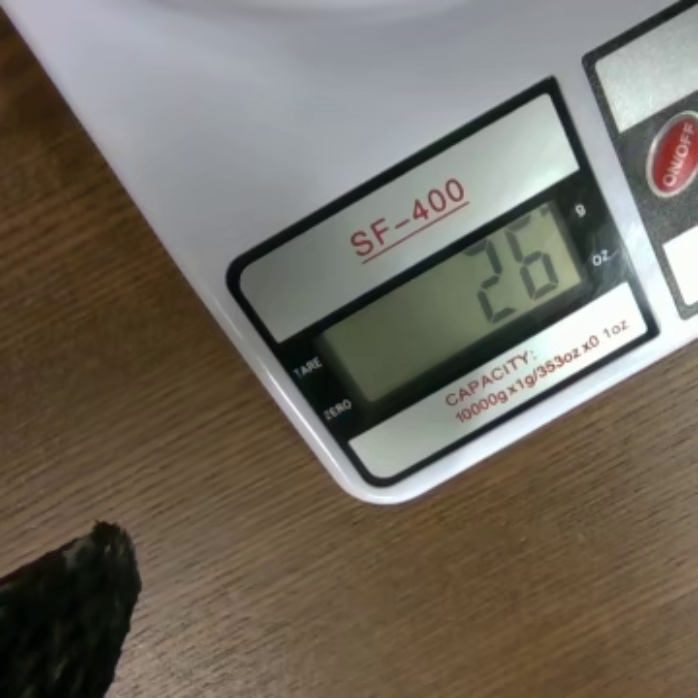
For someone facing the lens head-on, which arm, left or right, would have to reach across their body to touch the scale at pixel 474,192?
Right

Gust hitting the display on its outward-facing side: would it move right or left in the photo?
Left

